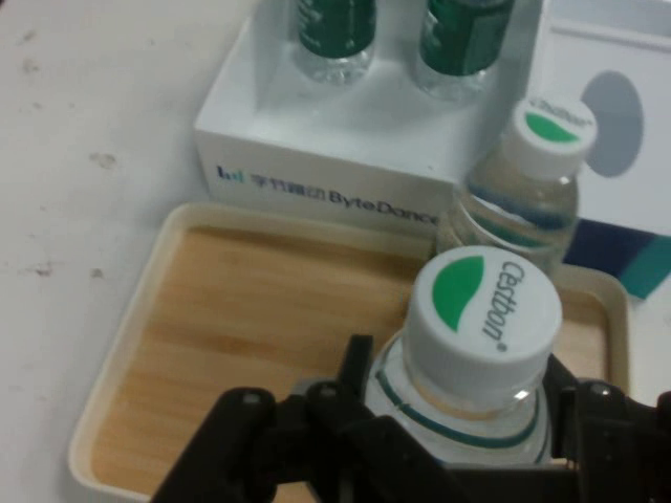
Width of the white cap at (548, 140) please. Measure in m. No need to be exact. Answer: 0.03
